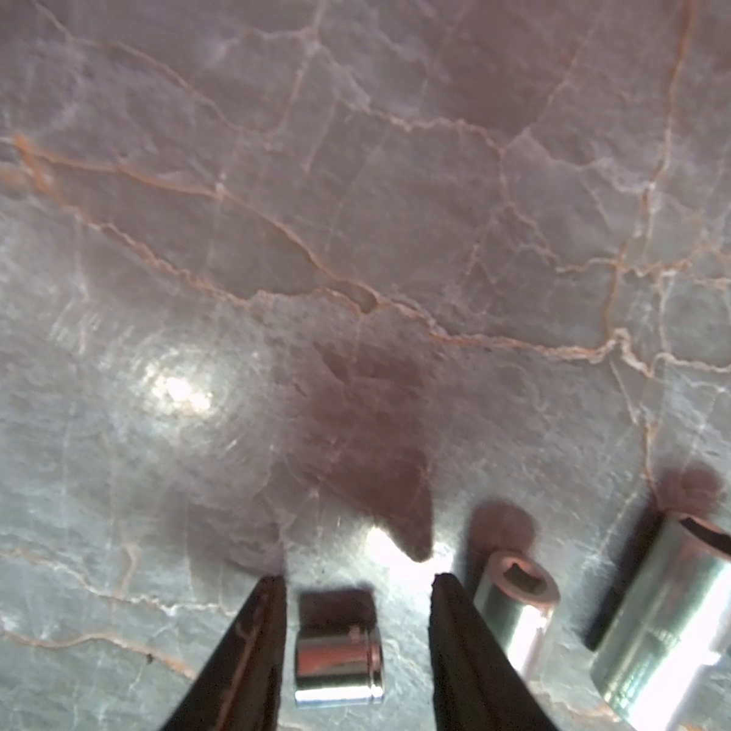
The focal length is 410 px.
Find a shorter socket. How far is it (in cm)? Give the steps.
Position in the image: (338, 658)
Edges: (295, 668), (382, 664)
Apparent size = sqrt((382 - 295)^2 + (668 - 664)^2) = 87 px
Physical size: about 2.1 cm
Distance = focal length * physical size / apparent size = 410 * 2.1 / 87 = 9.9 cm
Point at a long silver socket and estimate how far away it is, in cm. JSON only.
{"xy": [699, 582], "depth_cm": 9.0}
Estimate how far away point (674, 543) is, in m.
0.094
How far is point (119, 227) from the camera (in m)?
0.081
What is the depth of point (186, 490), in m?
0.096
